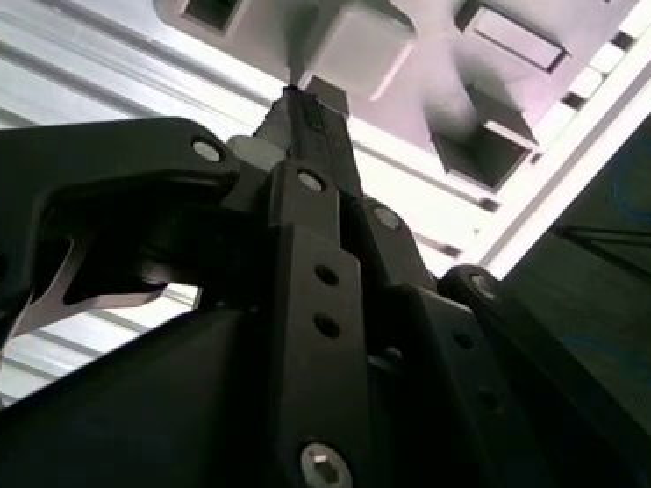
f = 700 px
If you measured straight from pixel 307,244 to pixel 232,16 with a ruler, what would you get in centimetres? Answer: 24.0
From the camera, how far is pixel 590,283 in centimetres? Answer: 156.6
Is pixel 200,401 farther from the camera than pixel 588,69, or is it the other way around? Answer: pixel 588,69
Which one is deeper in the image, pixel 307,244 or pixel 406,172? Answer: pixel 406,172
Work out which of pixel 230,193 and pixel 232,16 is closer to the camera. Answer: pixel 230,193
What is the true 3D distance from pixel 406,172 to pixel 590,283 in centimetres? Answer: 126.0
